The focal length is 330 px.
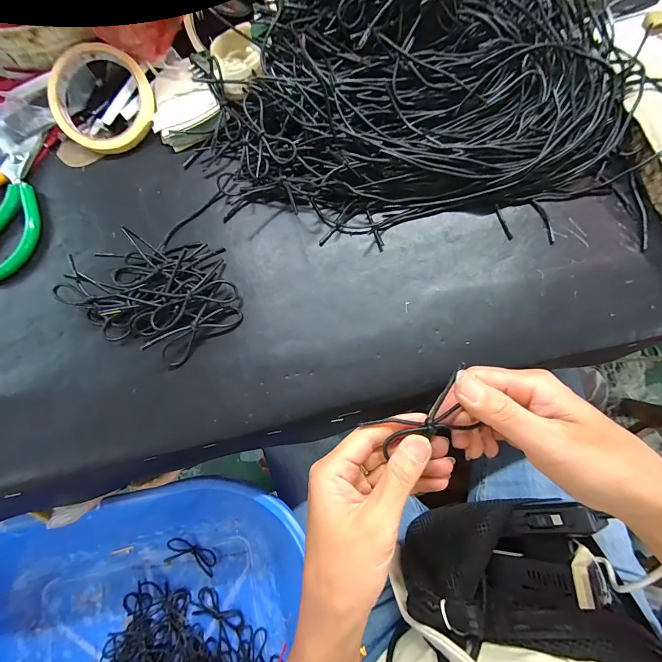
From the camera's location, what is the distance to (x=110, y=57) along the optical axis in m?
0.312

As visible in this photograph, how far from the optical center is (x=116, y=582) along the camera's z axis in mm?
468

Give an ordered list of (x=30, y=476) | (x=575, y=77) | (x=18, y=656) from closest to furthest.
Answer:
(x=30, y=476) → (x=575, y=77) → (x=18, y=656)

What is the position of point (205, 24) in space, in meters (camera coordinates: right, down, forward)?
(-0.128, -0.313, 0.335)

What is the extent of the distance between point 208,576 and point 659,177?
69.1cm

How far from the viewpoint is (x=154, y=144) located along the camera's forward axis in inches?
12.77

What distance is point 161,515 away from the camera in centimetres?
46.2

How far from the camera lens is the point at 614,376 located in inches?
36.61

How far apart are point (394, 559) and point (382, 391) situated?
0.187 meters

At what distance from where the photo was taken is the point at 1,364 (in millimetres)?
276

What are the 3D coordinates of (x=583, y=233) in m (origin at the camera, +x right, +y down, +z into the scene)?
(0.227, -0.088, 0.296)

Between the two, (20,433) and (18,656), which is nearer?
(20,433)

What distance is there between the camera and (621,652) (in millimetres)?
239

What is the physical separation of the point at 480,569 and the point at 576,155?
1.241 feet

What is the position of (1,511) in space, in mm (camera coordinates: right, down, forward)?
(-261, 142, 260)

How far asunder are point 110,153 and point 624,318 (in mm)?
497

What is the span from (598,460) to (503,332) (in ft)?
0.423

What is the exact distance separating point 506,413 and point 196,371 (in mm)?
231

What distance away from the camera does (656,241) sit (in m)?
0.289

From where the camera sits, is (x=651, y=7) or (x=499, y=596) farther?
(x=651, y=7)

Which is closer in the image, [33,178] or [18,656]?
[33,178]

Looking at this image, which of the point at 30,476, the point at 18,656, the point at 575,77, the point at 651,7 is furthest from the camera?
the point at 18,656

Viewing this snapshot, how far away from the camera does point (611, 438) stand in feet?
0.550
